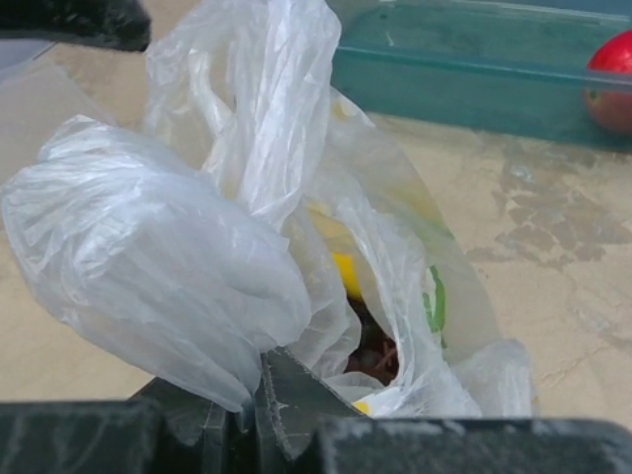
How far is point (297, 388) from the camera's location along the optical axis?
0.090 metres

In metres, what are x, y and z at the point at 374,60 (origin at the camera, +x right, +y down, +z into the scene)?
(0.044, -0.135, 0.442)

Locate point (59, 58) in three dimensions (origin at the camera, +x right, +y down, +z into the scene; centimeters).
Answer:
(-29.6, -20.6, 62.1)

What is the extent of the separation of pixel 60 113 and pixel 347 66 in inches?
11.74

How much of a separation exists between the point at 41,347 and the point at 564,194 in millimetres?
401

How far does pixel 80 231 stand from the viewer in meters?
0.086

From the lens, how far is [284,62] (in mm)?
179

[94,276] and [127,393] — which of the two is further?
[127,393]

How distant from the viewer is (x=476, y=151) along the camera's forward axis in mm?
482

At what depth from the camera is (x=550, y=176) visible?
460 mm

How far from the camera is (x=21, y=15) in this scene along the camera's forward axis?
0.133m

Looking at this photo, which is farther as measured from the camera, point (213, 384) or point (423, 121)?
point (423, 121)

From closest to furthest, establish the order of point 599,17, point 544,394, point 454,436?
1. point 454,436
2. point 544,394
3. point 599,17

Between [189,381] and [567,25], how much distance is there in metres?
0.606

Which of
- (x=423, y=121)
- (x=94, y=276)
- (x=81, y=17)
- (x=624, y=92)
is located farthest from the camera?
(x=423, y=121)

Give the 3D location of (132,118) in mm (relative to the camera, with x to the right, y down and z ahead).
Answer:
(-181, -116, 540)

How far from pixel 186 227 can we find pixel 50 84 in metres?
0.589

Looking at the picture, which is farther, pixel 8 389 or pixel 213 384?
pixel 8 389

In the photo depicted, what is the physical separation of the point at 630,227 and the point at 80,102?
1.644 ft

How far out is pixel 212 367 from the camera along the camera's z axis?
0.095 metres

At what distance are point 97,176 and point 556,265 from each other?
373 mm

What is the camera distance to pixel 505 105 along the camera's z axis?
462 millimetres

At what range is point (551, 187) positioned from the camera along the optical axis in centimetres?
45.2
